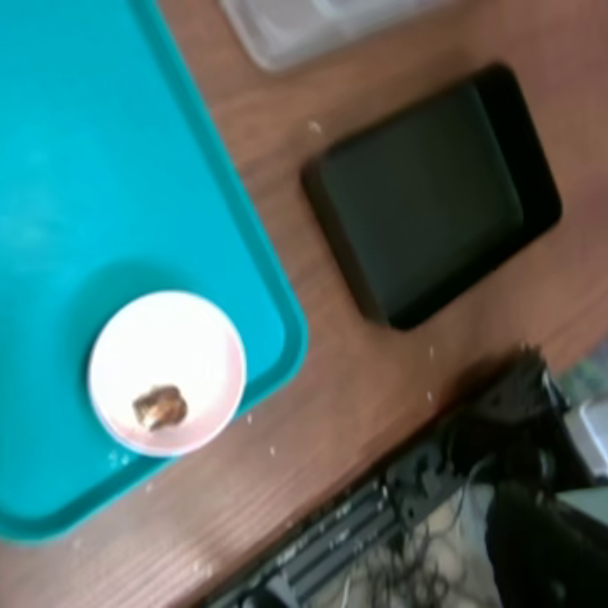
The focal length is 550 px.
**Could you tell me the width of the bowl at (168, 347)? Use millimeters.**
~124 millimeters

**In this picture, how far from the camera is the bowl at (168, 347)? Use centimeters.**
~44.0 centimeters

